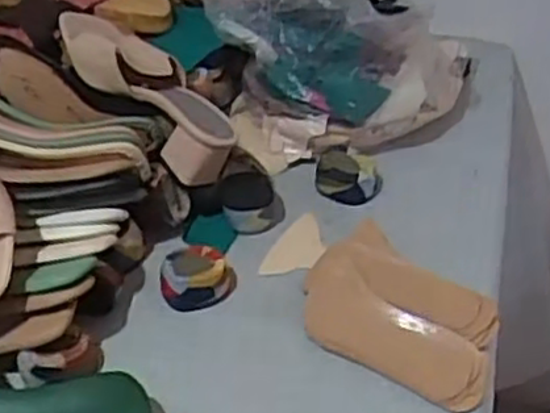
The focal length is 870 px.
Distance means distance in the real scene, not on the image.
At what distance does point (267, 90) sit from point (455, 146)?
215mm

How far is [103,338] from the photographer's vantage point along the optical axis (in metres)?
0.777

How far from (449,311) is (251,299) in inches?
6.84

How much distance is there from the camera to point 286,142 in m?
0.889

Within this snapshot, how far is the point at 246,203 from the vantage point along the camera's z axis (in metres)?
0.822

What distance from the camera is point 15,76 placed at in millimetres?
830

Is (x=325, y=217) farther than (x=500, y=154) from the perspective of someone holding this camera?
No

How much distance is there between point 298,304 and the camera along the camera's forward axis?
2.534ft

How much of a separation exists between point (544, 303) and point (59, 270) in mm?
705

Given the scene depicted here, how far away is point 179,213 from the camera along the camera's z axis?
2.799 feet

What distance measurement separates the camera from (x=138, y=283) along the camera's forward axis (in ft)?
2.650

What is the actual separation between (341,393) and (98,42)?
401 millimetres

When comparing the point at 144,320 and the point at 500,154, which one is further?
the point at 500,154

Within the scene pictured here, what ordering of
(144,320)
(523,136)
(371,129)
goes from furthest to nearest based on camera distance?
(523,136), (371,129), (144,320)

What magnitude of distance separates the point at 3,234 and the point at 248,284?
0.222m

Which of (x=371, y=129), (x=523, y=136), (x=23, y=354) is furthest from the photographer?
(x=523, y=136)

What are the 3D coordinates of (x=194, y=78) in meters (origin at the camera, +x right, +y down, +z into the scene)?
(-0.086, -0.137, 0.921)

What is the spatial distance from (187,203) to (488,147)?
0.332m

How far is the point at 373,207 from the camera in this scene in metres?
0.838

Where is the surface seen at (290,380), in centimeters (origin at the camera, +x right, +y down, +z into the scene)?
(1.2, 14.3, 71.9)

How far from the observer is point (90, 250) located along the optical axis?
743 millimetres

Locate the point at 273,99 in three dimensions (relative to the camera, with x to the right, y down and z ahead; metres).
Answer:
(-0.002, -0.108, 0.872)

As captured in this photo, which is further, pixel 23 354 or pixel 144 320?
pixel 144 320
